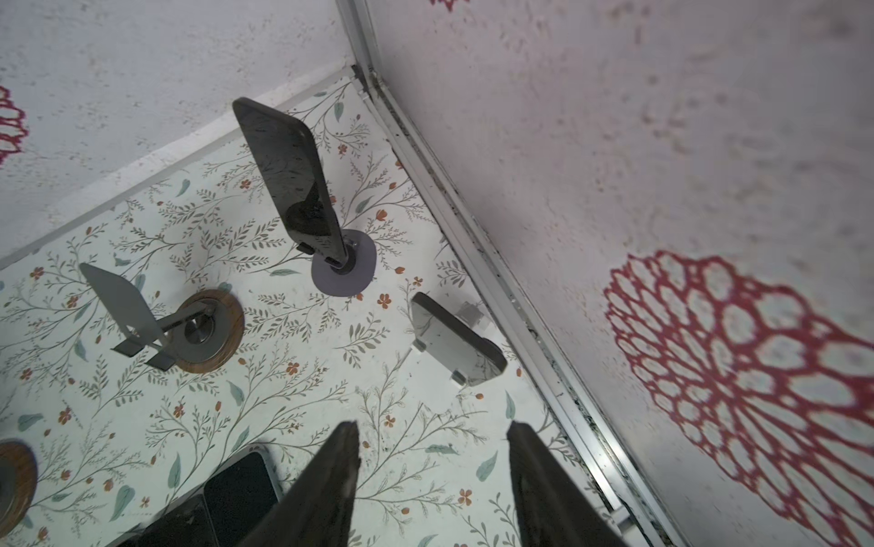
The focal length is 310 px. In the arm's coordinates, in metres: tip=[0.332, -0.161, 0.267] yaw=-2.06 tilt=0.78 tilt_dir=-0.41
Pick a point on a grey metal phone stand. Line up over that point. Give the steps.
Grey metal phone stand: at (198, 335)
Going straight down, the gripper lands at: (449, 390)
Gap right in the picture ≈ -0.293 m
Gap up in the picture ≈ 0.059 m
Picture right, in the arm's axes = (cos(yaw), sin(yaw)) = (cos(-2.06), sin(-2.06)) = (-0.470, -0.883)
Picture up, in the arm's axes = (-sin(yaw), cos(yaw)) = (0.883, -0.470)
Move = gap right × picture right + gap up × picture up = -0.293 × (-0.470, -0.883) + 0.059 × (0.883, -0.470) = (0.190, 0.231) m
New position = tip + move = (0.332, -0.161) + (0.190, 0.231) = (0.522, 0.070) m
Length of the move = √(0.190² + 0.231²) = 0.299 m
Already lined up (within 0.02 m)? 0.299 ≥ 0.02, so no
